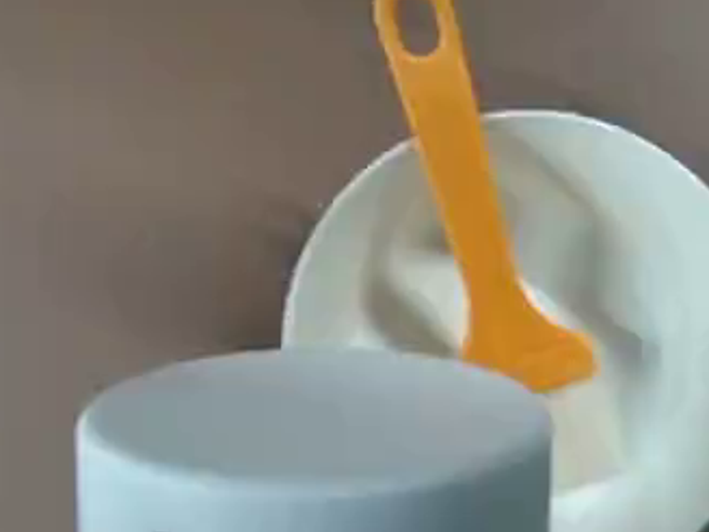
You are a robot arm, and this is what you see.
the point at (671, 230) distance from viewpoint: 20.3 cm
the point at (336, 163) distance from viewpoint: 25.8 cm
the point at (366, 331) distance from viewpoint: 23.0 cm
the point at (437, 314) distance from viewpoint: 23.3 cm
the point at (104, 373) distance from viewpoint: 25.3 cm
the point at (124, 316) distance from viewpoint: 25.6 cm
